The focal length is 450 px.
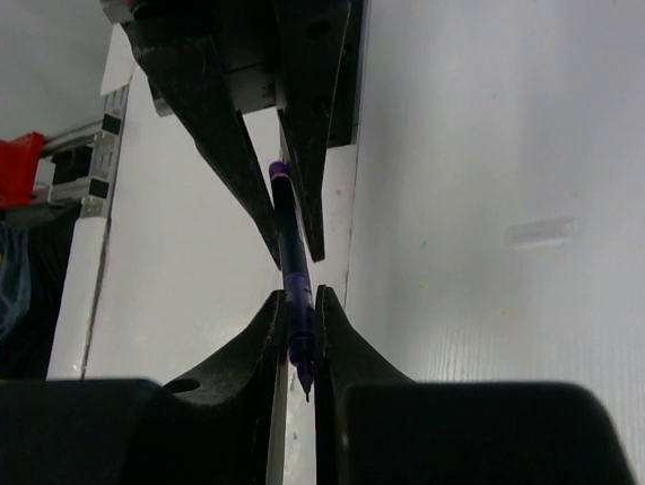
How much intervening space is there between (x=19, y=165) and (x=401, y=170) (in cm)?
84.9

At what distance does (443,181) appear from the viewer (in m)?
0.38

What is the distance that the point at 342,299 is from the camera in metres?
0.42

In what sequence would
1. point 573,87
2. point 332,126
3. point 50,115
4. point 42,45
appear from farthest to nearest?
point 50,115
point 42,45
point 332,126
point 573,87

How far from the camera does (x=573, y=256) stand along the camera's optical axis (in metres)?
0.30

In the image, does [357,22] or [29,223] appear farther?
[29,223]

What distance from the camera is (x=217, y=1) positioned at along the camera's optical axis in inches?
5.05

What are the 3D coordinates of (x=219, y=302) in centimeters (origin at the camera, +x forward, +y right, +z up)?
(52.8, -12.1, -7.1)

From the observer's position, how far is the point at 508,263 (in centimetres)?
33.0

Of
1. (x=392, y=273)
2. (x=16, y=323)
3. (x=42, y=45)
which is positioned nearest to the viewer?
(x=392, y=273)

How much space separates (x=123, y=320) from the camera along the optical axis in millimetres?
657

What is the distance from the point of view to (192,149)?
62.3cm

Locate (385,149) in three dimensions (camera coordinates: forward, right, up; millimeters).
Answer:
(418, 59, 87)

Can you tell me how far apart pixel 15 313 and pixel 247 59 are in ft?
3.54

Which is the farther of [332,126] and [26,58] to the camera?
[26,58]

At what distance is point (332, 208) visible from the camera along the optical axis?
1.456 ft

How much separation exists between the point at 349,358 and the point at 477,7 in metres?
0.40

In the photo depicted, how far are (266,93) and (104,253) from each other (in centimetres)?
63.8

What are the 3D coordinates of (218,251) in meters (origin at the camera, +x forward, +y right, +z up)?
(0.548, -0.127, -0.011)

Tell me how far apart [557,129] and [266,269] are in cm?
30.8

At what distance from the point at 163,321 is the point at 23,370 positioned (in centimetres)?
70.1

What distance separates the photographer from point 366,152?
431mm

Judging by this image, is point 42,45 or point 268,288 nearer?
point 268,288
